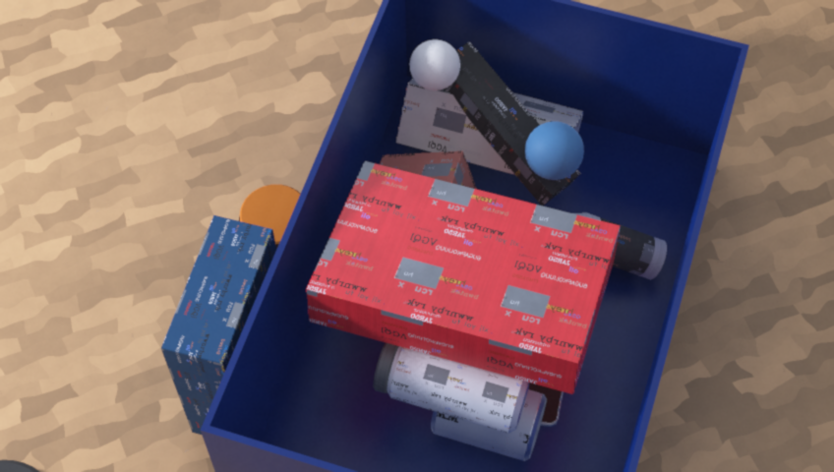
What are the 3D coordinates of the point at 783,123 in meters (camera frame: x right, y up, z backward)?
(0.452, 0.139, -1.814)

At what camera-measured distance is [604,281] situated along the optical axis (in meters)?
1.49

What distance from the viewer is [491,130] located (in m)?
1.69

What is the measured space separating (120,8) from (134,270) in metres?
0.39

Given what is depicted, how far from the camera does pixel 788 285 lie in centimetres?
170.3

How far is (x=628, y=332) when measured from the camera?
167.2cm

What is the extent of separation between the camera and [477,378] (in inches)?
58.67

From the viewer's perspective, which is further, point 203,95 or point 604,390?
point 203,95

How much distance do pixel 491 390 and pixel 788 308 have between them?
413 millimetres

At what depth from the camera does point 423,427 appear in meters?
1.62

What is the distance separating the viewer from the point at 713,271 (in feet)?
5.62

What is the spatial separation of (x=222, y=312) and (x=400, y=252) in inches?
7.52

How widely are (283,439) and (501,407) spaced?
0.882 feet

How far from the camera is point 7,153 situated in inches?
70.78

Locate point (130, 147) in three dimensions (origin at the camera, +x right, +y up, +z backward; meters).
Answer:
(-0.351, 0.108, -1.801)

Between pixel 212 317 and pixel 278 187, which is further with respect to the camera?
pixel 278 187

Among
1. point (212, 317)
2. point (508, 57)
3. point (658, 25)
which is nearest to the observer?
point (212, 317)
